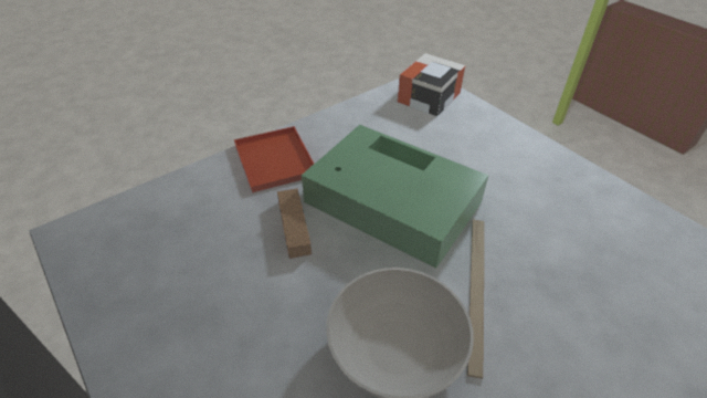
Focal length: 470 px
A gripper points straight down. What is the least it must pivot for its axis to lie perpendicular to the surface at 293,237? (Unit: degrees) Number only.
0
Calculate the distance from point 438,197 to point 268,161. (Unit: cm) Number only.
28
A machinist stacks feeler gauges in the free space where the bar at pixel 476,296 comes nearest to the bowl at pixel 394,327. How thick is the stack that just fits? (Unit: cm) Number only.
2
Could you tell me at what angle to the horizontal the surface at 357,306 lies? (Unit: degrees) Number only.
48
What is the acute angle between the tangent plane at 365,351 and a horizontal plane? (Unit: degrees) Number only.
6
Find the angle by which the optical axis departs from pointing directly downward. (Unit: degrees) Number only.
46
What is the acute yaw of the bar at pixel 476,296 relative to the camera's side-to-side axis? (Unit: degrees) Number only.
78
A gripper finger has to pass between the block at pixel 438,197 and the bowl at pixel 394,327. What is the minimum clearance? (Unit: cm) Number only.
5
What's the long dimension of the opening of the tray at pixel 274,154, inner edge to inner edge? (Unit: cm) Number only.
12
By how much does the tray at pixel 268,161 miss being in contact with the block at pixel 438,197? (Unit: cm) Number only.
2
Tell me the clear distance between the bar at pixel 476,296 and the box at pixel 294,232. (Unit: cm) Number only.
20
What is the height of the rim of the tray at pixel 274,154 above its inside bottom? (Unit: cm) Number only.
1
